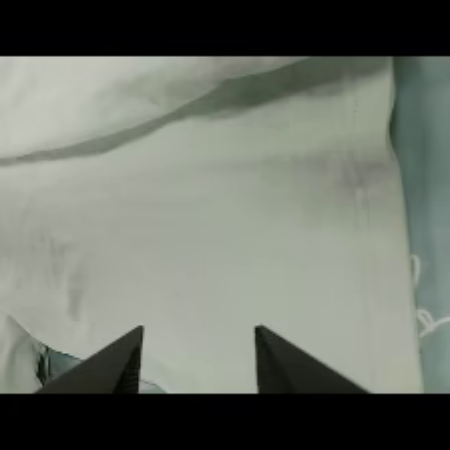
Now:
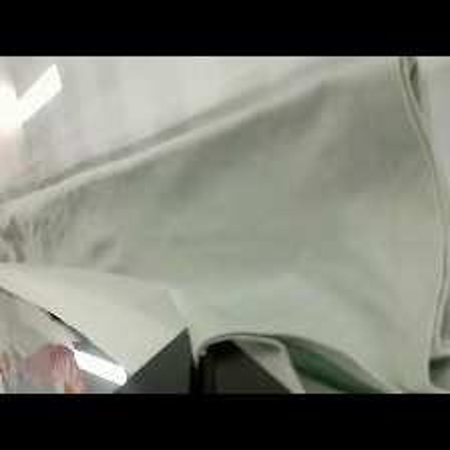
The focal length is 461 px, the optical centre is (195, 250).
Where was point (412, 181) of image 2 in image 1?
out of view
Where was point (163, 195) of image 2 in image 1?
out of view
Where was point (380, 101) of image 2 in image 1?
out of view
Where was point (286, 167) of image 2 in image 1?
out of view
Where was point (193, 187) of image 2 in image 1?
out of view
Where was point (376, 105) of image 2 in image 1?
out of view
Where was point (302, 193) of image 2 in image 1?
out of view
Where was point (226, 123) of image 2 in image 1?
out of view
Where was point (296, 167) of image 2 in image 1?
out of view
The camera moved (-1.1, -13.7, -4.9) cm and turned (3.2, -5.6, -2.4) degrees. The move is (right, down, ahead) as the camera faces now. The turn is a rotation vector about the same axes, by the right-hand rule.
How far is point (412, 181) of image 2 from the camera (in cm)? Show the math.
Match in image 1: out of view, so can't triangulate
Depth by eye ≈ 21.6 cm
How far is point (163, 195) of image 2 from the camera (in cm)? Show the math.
Match in image 1: out of view, so can't triangulate
Depth by eye ≈ 35.9 cm
